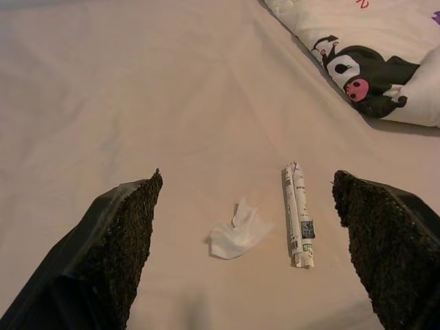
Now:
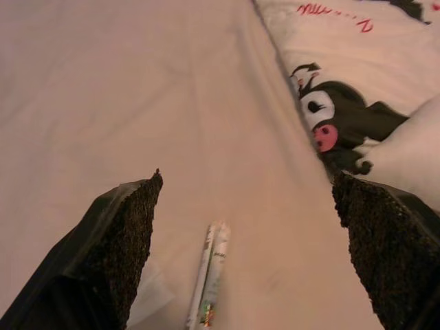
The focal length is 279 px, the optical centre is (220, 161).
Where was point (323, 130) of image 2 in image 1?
[354, 84]
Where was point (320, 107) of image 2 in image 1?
[347, 67]
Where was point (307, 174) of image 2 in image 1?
[348, 121]
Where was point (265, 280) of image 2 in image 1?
hidden
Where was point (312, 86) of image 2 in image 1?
[335, 52]
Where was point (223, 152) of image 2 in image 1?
[273, 115]
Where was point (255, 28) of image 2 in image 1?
[266, 17]
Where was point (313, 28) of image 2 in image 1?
[321, 9]
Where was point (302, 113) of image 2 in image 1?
[330, 77]
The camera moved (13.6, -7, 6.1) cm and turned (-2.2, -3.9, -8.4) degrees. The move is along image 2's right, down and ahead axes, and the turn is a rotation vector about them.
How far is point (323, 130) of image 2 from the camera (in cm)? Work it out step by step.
In image 1: (354, 84)
Lens distortion: small
Without the rotation = (354, 84) rotated by (2.2, 3.9, 8.4) degrees = (391, 92)
Disparity in x = 391 - 323 = 68 px
Pixels from centre = 391 - 220 = 171 px
Depth = (focal length * move right - pixels from centre * move ahead) / disparity = (279 * 13.6 - 171 * 6.1) / 68 = (3794.4 - 1043.1) / 68 = 2751.3 / 68 = 40.5 cm
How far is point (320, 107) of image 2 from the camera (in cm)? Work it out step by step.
In image 1: (347, 67)
Lens distortion: small
Without the rotation = (347, 67) rotated by (2.2, 3.9, 8.4) degrees = (386, 73)
Disparity in x = 386 - 320 = 66 px
Pixels from centre = 386 - 220 = 166 px
Depth = (focal length * move right - pixels from centre * move ahead) / disparity = (279 * 13.6 - 166 * 6.1) / 66 = (3794.4 - 1012.6) / 66 = 2781.8 / 66 = 42.1 cm
